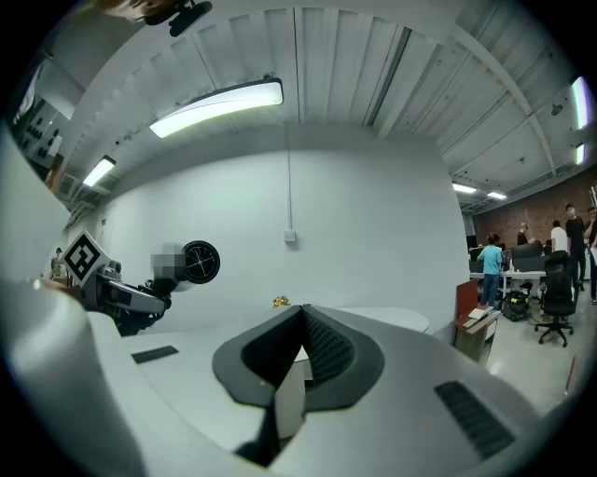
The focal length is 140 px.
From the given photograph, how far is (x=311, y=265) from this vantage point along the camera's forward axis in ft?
2.933

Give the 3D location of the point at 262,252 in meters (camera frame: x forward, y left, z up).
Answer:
(0.893, 0.241, -0.093)

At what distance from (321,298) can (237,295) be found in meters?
0.560

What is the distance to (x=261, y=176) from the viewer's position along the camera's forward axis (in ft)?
3.064

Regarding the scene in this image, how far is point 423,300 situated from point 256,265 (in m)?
1.321

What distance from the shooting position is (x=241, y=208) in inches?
35.99

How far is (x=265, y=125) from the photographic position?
979 millimetres

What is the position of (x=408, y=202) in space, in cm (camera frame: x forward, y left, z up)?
(94.4, -85.7, 27.9)

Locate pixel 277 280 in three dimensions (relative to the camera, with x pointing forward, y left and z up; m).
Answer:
(0.880, 0.144, -0.278)

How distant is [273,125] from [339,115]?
21.99 inches

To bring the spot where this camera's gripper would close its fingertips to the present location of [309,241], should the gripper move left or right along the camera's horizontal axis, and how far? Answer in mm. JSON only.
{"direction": "right", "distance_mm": 67}

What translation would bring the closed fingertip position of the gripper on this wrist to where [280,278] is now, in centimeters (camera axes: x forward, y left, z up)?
(77.6, 11.9, -20.7)

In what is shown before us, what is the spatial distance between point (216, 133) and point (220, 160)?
33.5 centimetres

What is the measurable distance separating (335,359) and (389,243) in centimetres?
104.9

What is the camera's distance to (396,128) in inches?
39.37

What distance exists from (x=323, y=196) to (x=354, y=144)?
550 mm

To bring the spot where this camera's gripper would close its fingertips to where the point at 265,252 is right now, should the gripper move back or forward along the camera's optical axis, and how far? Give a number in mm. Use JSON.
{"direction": "forward", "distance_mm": 786}

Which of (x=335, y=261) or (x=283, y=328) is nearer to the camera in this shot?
(x=283, y=328)

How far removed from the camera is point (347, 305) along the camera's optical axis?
34.21 inches

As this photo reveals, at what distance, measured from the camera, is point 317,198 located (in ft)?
3.048

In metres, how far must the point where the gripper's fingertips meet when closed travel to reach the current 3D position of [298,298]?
0.840

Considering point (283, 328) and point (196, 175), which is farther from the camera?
point (196, 175)

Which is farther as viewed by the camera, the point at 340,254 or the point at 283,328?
the point at 340,254

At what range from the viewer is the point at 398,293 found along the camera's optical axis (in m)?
0.877

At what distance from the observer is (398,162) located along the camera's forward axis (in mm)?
977
